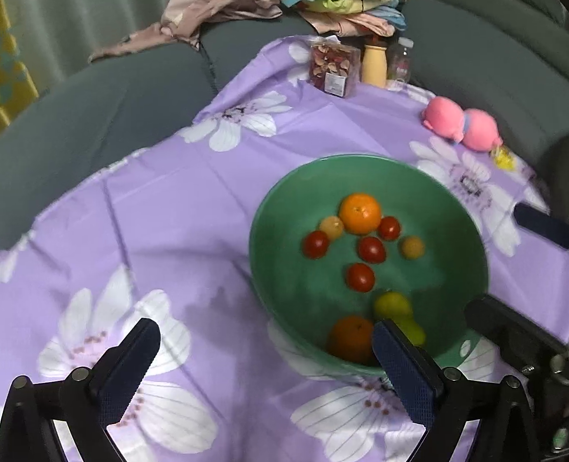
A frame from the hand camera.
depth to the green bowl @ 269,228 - 22.2 cm
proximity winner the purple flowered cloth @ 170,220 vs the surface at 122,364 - the surface at 122,364
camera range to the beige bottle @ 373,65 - 53.0 cm
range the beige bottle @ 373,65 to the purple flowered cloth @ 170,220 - 60.9 cm
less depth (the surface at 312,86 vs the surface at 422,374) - the surface at 422,374
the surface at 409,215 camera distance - 26.3 cm
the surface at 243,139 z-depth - 38.5 cm
